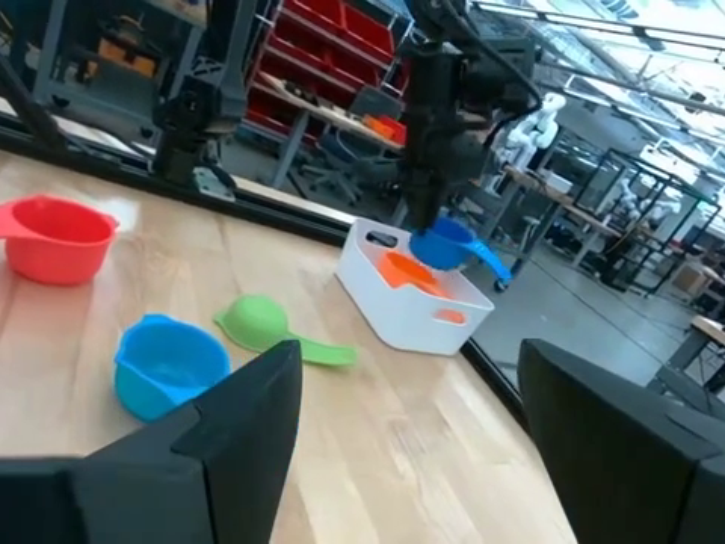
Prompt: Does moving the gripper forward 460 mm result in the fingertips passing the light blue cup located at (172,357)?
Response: Yes.

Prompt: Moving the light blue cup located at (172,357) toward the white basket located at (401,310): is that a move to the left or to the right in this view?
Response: Right.

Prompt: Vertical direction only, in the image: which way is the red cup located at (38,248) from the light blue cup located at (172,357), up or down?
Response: Up.

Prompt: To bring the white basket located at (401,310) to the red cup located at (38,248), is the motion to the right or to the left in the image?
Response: Left.

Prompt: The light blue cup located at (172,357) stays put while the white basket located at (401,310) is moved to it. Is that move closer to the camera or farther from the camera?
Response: Closer.

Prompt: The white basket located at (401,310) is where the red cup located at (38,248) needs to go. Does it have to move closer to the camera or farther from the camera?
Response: Farther.

